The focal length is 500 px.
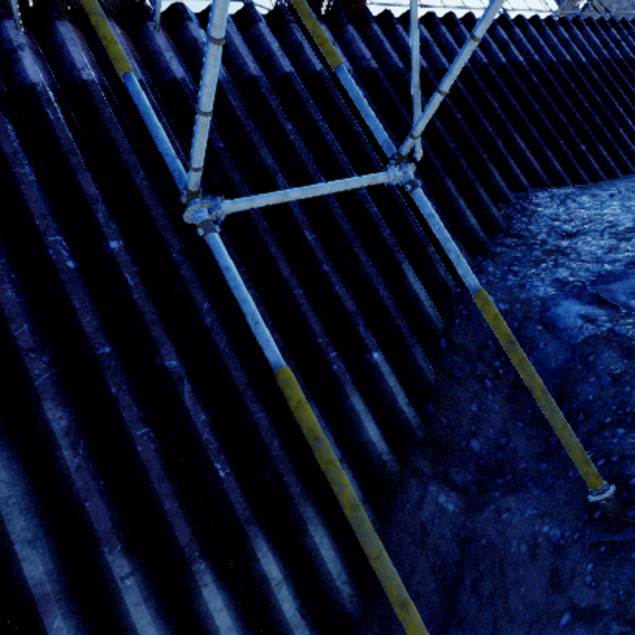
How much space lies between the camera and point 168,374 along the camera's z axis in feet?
15.1

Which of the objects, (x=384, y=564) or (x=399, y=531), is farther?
(x=399, y=531)

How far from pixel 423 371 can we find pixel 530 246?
7.85ft

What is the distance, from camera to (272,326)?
515 centimetres

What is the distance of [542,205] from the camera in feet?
23.7

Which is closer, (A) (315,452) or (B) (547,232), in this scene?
(A) (315,452)

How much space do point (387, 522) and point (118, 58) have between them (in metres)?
4.12

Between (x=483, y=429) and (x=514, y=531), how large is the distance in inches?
53.7

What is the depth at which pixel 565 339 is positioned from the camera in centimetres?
471

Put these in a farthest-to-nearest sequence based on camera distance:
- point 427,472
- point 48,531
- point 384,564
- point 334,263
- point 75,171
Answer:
point 334,263 → point 75,171 → point 427,472 → point 48,531 → point 384,564

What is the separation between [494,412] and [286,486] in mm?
2180

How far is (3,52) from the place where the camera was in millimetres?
5782

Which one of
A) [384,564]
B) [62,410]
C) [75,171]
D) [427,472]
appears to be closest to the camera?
[384,564]

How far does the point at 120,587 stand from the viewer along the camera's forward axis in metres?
3.71

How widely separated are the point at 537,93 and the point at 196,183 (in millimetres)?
8640

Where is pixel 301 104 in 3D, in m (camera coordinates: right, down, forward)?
(-0.17, -2.77, 6.86)

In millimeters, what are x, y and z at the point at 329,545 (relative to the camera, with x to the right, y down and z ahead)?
(119, 2054, 4297)

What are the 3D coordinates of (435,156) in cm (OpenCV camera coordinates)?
(178, -237, 751)

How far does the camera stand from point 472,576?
3.64 metres

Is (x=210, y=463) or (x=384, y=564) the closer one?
(x=384, y=564)

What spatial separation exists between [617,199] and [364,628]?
6329 mm

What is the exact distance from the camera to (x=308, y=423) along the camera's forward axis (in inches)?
95.0

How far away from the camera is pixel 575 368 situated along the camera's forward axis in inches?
173
